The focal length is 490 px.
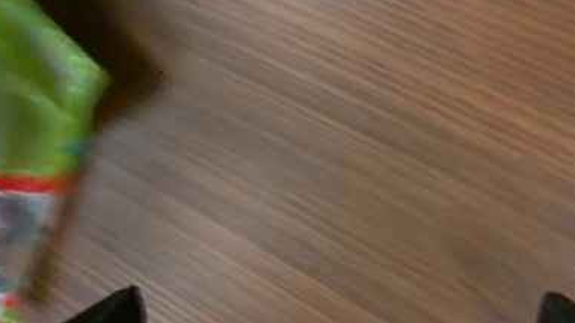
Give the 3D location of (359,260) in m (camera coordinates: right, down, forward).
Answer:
(0.028, 0.037, 0.183)

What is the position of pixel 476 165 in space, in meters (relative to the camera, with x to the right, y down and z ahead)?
(0.061, 0.001, 0.153)

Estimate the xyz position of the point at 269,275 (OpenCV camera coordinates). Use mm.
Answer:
(-7, 46, 205)

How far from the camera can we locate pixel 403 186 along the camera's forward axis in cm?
16.6

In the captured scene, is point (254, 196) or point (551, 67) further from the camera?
point (254, 196)

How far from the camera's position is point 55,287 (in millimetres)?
274

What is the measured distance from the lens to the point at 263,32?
17.3 centimetres

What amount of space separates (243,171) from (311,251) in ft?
0.134

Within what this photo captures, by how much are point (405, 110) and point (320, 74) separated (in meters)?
0.032

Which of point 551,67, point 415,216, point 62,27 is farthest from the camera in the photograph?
point 62,27

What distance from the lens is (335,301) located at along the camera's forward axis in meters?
0.194

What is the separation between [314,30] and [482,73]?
2.24 inches

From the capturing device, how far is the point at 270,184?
0.191 meters

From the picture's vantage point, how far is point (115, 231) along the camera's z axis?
0.784 feet

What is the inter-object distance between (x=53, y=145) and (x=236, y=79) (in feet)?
0.295

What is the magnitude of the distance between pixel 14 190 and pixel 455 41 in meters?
0.196

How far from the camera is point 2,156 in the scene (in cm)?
21.8

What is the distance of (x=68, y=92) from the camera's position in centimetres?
19.1

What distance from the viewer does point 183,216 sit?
217mm

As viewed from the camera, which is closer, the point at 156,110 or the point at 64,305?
the point at 156,110

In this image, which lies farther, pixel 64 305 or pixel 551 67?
pixel 64 305

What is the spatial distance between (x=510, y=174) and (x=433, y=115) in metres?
0.030

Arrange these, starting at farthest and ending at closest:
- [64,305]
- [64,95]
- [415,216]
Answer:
1. [64,305]
2. [64,95]
3. [415,216]
